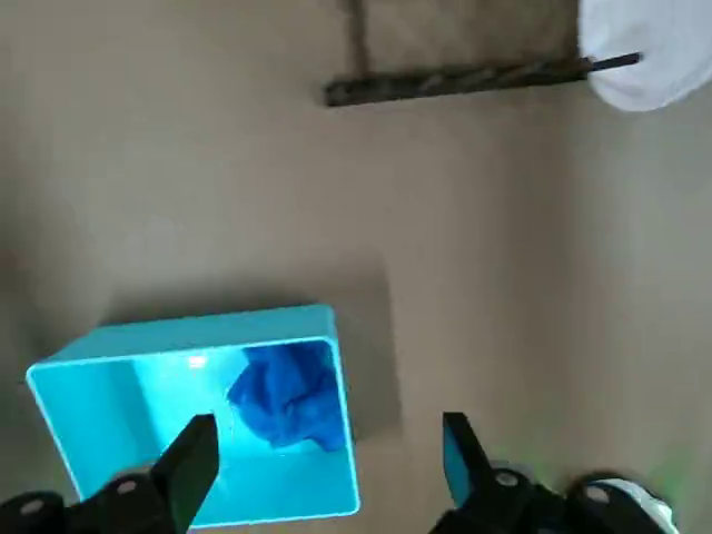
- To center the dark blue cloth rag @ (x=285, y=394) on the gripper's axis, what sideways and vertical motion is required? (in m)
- left: 0.075 meters; down: 0.128 meters
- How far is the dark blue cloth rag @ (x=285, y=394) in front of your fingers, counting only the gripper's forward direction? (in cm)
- 32.5 centimeters
